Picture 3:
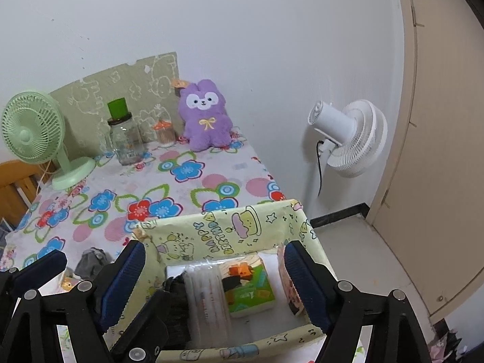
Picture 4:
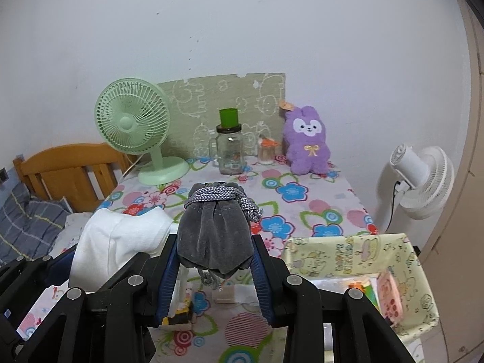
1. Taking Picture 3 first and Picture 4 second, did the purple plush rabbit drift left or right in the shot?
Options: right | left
right
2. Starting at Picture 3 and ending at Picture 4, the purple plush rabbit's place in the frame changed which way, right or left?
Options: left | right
right
